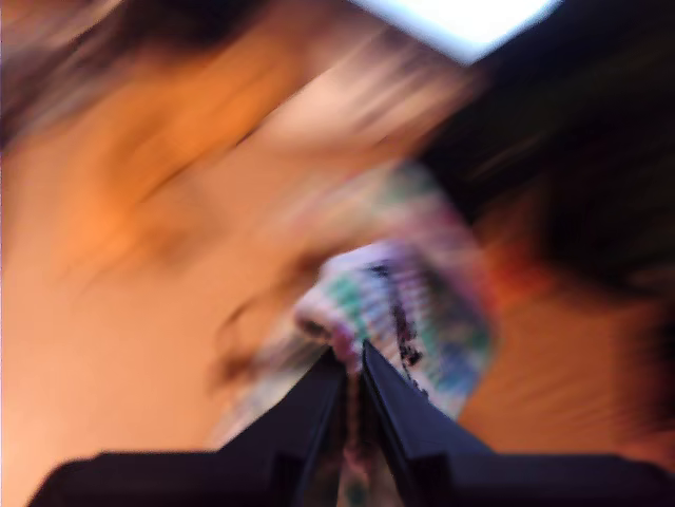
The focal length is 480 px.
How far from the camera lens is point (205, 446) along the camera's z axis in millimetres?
303

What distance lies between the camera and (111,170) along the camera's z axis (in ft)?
1.042

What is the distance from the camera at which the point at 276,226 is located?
34.8cm

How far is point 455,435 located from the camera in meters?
0.084

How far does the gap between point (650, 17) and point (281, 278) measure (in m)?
0.303

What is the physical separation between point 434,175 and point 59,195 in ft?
0.870

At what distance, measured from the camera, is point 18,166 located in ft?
0.983

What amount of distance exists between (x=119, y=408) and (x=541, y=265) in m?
0.343

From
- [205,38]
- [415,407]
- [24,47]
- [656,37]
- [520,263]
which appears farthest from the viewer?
[520,263]

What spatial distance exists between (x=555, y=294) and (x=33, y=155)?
0.408 metres

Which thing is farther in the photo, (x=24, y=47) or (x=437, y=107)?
(x=437, y=107)

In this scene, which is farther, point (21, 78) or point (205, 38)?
point (205, 38)

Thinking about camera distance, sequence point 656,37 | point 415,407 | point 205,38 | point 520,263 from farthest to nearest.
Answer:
point 520,263 → point 205,38 → point 656,37 → point 415,407

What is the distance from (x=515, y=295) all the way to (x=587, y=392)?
10.3 cm

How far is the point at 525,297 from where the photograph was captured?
40.6 centimetres

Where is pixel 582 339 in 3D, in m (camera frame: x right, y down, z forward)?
(0.206, 0.072, 0.416)

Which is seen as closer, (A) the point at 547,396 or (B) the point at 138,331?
(B) the point at 138,331

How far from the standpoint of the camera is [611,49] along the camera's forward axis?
356 mm

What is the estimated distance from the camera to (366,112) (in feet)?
1.217

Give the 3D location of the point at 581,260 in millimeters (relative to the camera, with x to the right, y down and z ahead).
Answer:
(205, 4, 414)

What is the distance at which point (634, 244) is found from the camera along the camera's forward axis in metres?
0.404

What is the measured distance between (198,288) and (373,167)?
0.166 meters

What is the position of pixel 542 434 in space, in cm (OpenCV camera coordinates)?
(15.8, 14.3, 38.4)
